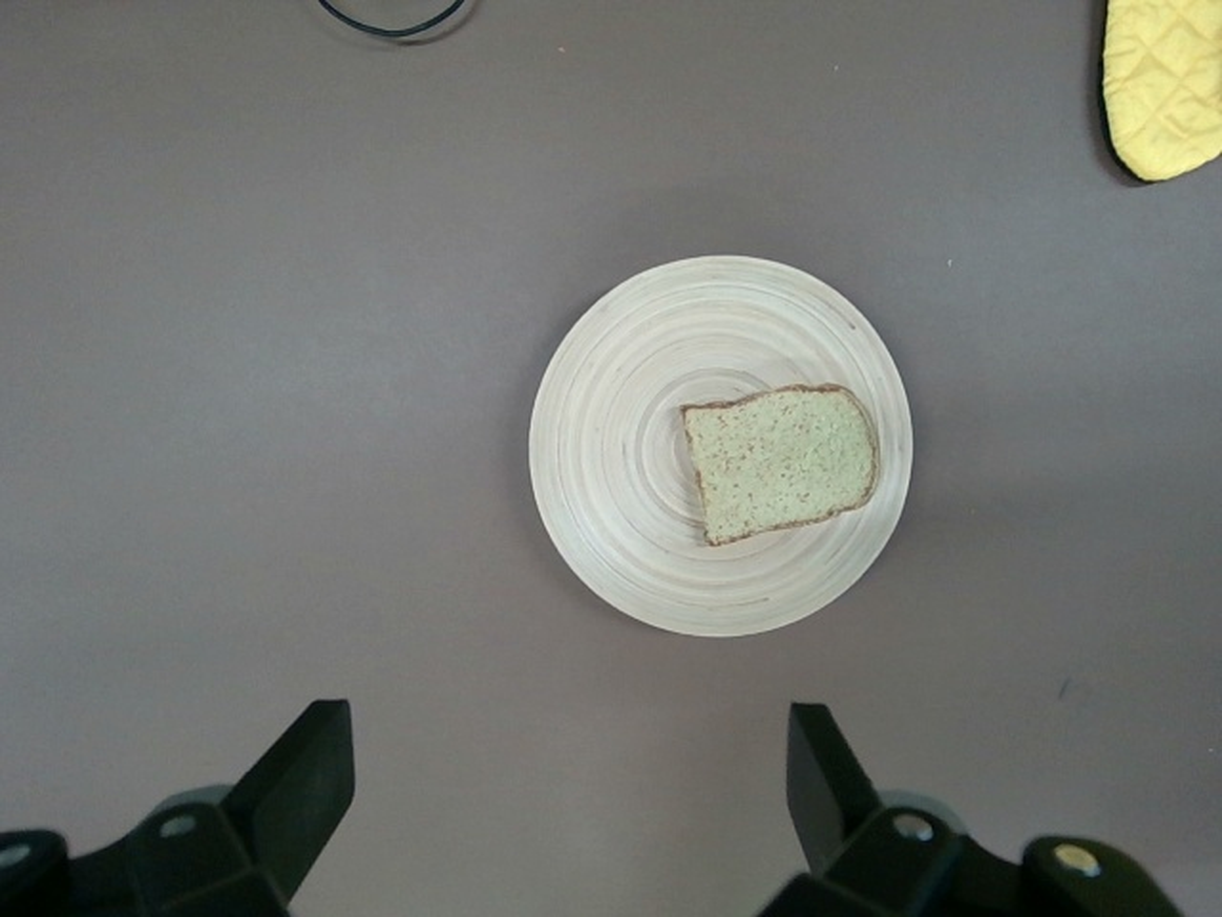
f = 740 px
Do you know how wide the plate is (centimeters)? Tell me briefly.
Something like 30.0 centimeters.
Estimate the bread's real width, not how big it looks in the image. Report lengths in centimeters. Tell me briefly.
Looks like 14.3 centimeters.
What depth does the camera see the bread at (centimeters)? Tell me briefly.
It's about 58.5 centimeters away.
